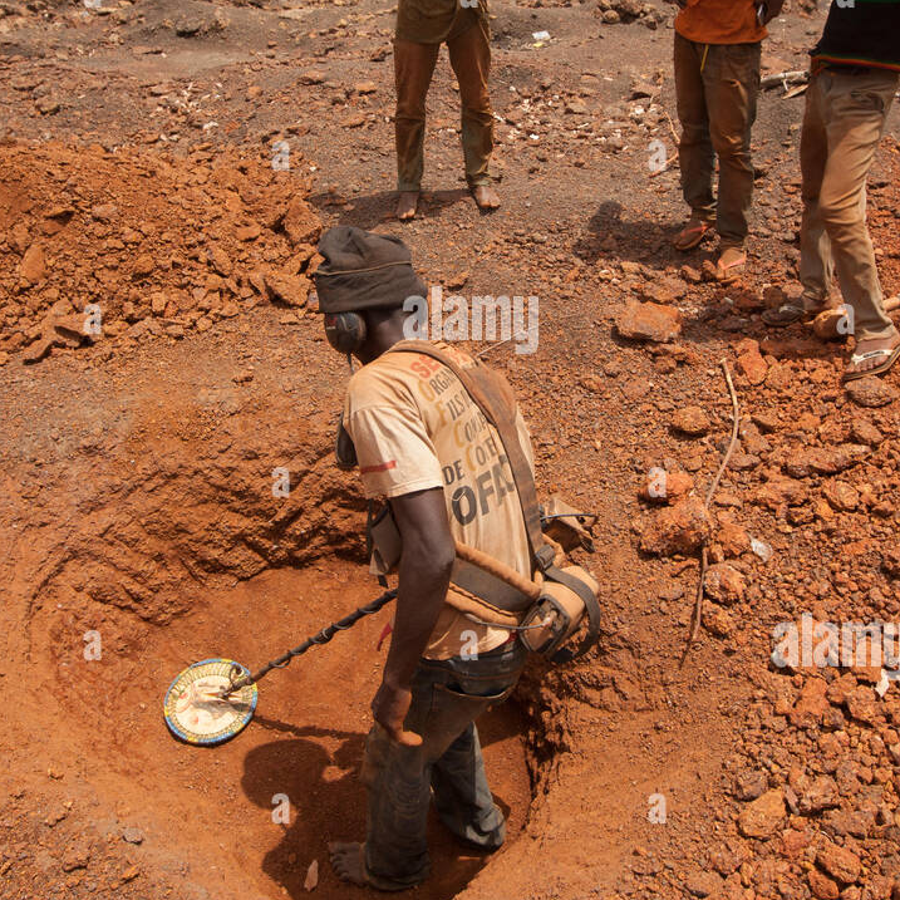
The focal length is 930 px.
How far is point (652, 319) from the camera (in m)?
4.555
